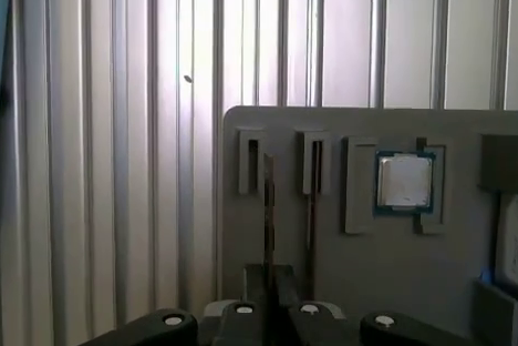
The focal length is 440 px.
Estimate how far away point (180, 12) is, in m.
0.265
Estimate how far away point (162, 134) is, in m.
0.269
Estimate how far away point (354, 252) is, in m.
0.273
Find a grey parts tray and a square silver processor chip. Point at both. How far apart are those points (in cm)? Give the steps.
Grey parts tray: pixel (415, 264), depth ≈ 27.5 cm
Square silver processor chip: pixel (403, 172), depth ≈ 25.9 cm
Difference in the image plane ≈ 6.0 cm
Depth difference = 27.5 - 25.9 = 1.6 cm
Distance = sqrt(difference in the image plane^2 + depth difference^2) = sqrt(6.0^2 + 1.6^2) = 6.2 cm
